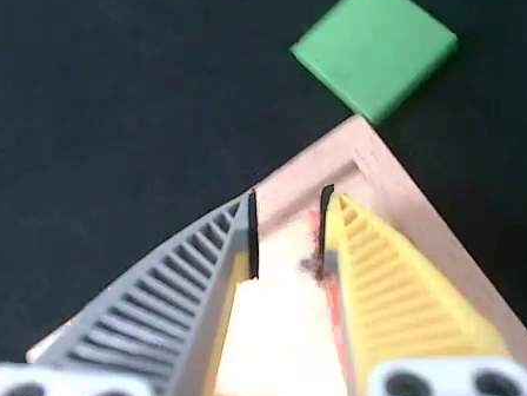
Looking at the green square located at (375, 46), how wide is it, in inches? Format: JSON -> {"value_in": 1.4}
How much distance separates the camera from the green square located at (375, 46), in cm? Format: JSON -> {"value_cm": 15.7}
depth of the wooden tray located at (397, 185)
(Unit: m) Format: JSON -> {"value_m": 0.148}
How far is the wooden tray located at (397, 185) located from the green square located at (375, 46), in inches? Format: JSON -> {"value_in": 1.6}
